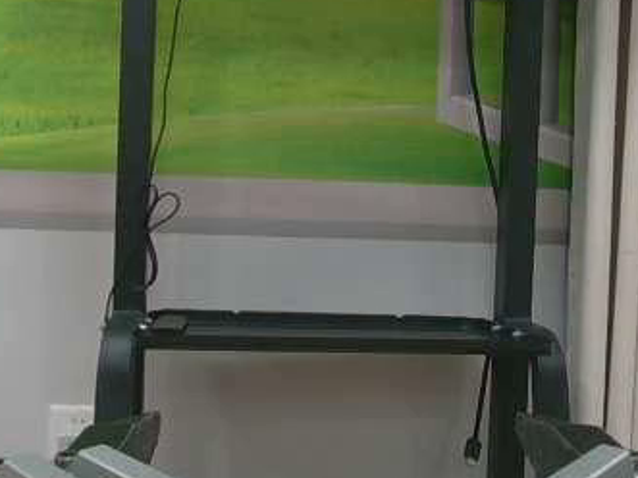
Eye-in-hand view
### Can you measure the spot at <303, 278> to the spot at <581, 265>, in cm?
About 39.6 centimeters.

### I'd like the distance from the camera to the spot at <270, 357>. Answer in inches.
About 44.3 inches.

